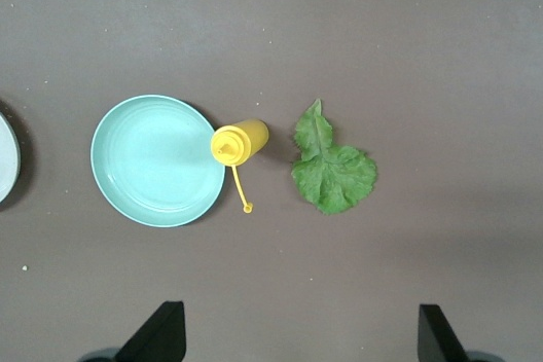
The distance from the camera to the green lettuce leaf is 60 cm.
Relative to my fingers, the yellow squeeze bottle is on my left.
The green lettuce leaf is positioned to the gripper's right.
